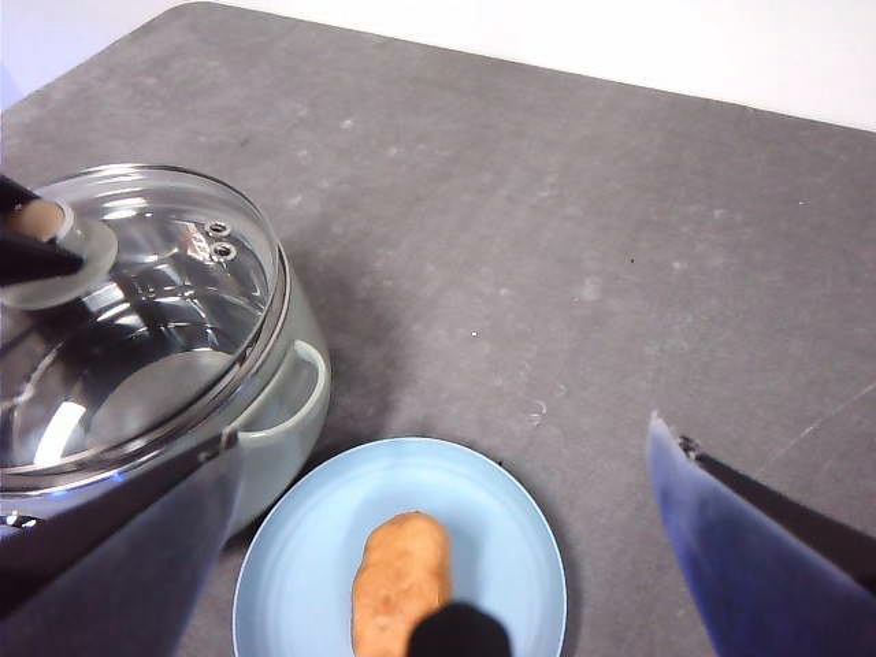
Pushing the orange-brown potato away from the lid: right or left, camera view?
right

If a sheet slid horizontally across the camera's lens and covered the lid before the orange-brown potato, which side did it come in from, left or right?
left

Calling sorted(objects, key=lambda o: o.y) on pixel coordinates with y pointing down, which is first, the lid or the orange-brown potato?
the lid

